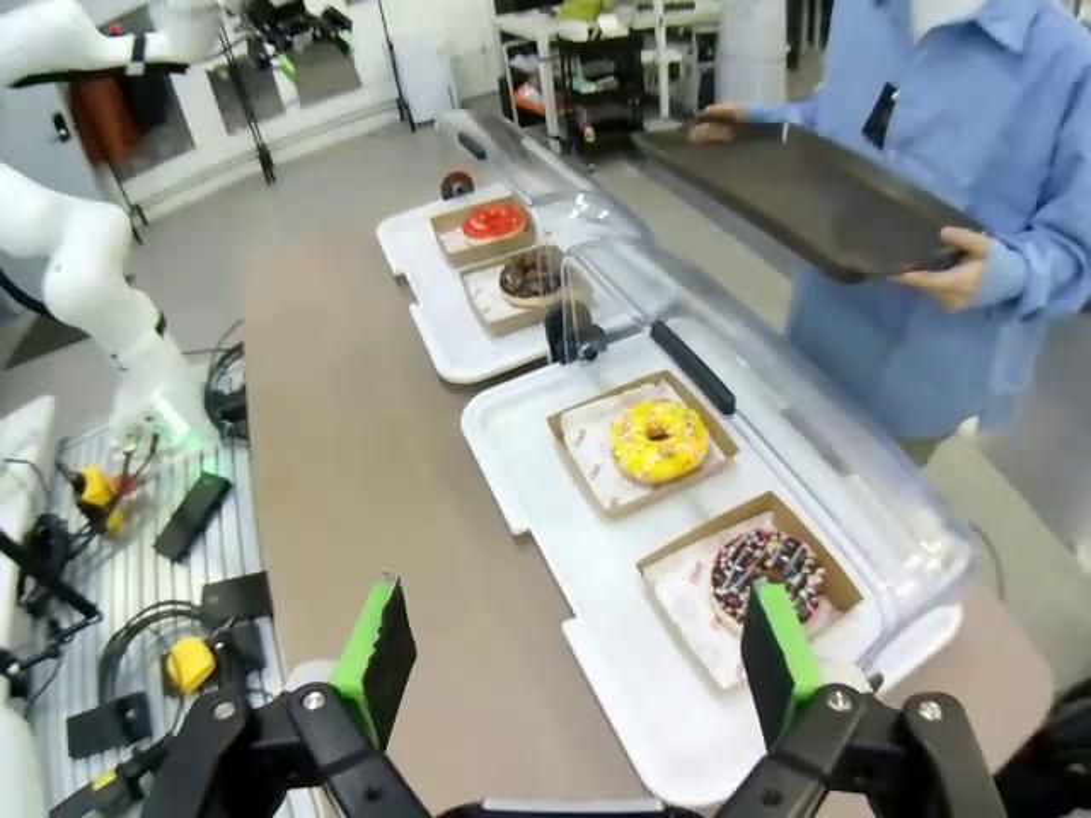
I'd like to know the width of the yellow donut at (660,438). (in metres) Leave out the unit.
0.092

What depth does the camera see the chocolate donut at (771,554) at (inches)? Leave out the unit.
18.5

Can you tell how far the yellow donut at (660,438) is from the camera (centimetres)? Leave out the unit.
59.7

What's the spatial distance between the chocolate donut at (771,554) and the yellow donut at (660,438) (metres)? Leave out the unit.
0.171

